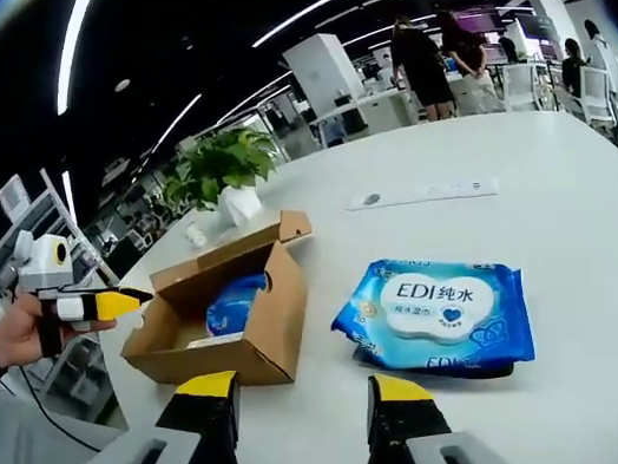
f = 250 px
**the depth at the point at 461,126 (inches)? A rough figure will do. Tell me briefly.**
In camera coordinates, the point at 461,126 has a depth of 25 inches.

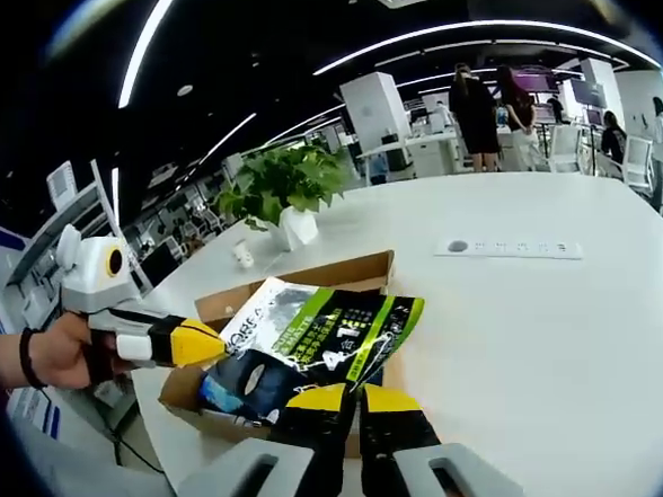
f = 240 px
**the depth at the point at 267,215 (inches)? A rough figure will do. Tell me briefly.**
In camera coordinates, the point at 267,215 has a depth of 21 inches.

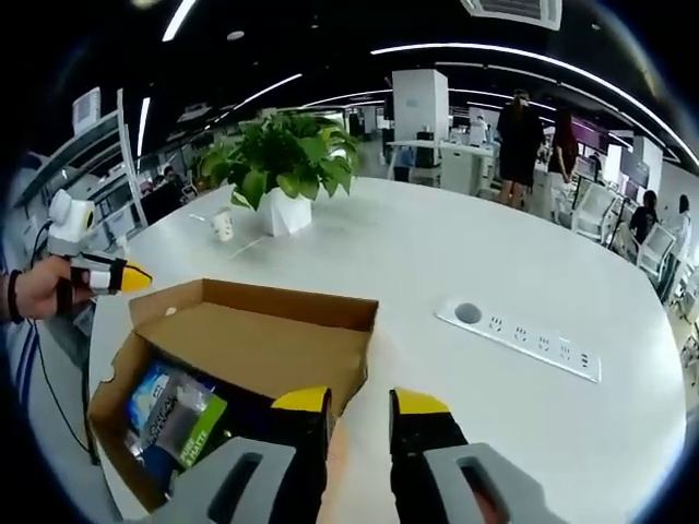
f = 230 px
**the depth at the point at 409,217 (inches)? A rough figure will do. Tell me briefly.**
In camera coordinates, the point at 409,217 has a depth of 23 inches.

